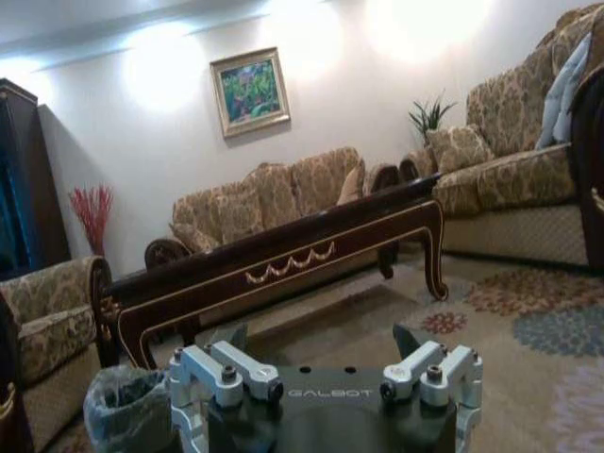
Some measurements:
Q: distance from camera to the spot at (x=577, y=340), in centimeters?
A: Roughly 101.3 centimeters from the viewpoint.
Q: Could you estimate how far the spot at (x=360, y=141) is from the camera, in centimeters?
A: It's roughly 372.8 centimeters from the lens.
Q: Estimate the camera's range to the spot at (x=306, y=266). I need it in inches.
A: Somewhere near 61.0 inches.
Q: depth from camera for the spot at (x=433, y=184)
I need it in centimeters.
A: Approximately 160.9 centimeters.
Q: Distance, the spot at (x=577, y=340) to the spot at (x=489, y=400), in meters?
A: Roughly 0.398 meters in a straight line.
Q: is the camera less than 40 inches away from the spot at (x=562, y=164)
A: No.
